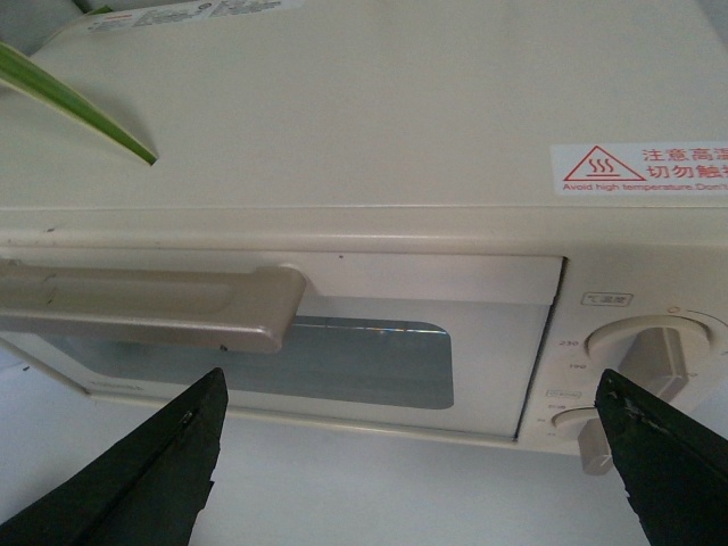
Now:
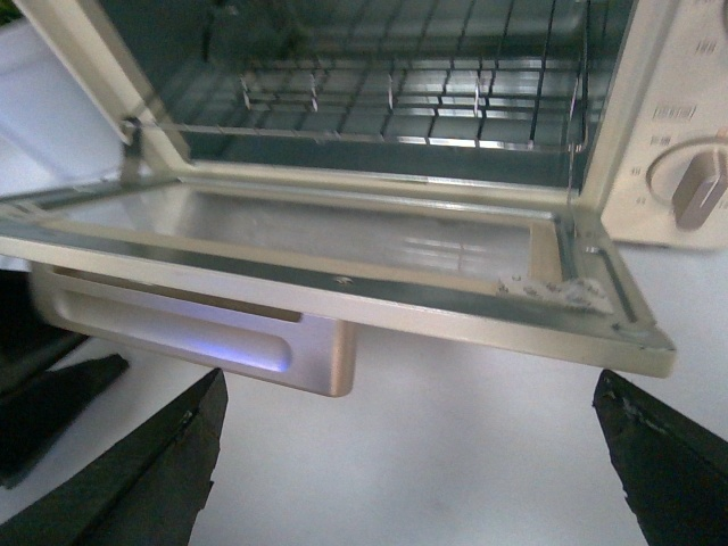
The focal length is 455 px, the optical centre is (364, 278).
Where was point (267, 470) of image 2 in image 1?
out of view
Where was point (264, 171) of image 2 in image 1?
hidden
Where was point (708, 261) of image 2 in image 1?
hidden
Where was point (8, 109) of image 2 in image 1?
out of view
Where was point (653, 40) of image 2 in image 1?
[531, 357]
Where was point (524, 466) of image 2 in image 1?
out of view
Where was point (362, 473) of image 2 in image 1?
out of view
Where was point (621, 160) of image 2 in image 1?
[527, 414]
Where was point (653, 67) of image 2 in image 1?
[537, 370]
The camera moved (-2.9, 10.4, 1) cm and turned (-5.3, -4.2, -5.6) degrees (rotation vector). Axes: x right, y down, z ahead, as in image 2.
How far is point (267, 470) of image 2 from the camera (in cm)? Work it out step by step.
Same point in image 1: out of view, so can't triangulate
Estimated depth ≈ 23.1 cm
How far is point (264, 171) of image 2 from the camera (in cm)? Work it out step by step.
Same point in image 1: hidden, so can't triangulate
Estimated depth ≈ 28.4 cm
